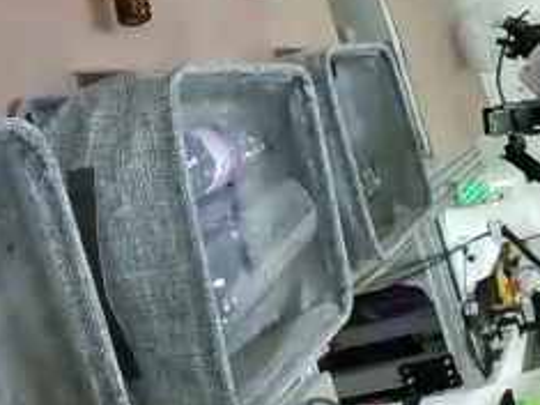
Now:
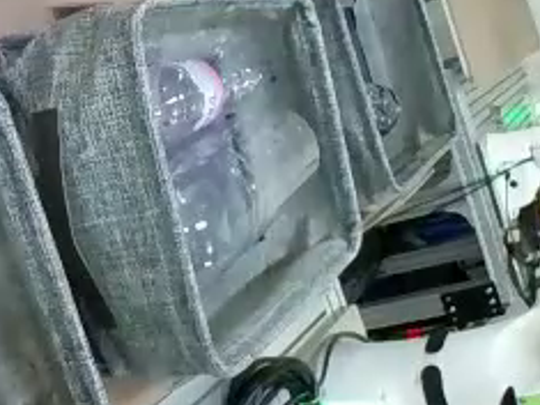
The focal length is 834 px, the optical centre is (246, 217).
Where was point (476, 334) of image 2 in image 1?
[448, 398]
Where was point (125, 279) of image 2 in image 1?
[152, 331]
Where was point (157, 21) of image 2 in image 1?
[182, 90]
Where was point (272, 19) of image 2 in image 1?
[270, 92]
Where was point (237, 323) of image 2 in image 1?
[250, 377]
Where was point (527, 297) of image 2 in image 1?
[483, 369]
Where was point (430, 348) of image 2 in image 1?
out of view
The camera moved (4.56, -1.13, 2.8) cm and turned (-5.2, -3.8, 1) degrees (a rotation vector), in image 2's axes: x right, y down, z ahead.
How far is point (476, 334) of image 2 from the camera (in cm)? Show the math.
Same point in image 1: (448, 398)
Lens distortion: too large to triangulate
Estimated depth ≈ 93.1 cm
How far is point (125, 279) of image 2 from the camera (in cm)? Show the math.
Same point in image 1: (152, 331)
Lens distortion: small
Corrected for the turn = (152, 331) rotated by (5.2, 3.8, -1) degrees = (210, 255)
Disparity in x = 210 − 125 = 85 px
Pixels from centre = 210 − 246 = -36 px
Depth = (focal length × move right − pixels from centre × move ahead) / disparity = (834 × 4.56 − (-36) × 2.8) / 85 = (3803.04 − (-100.8)) / 85 = 3903.84 / 85 = 45.9 cm
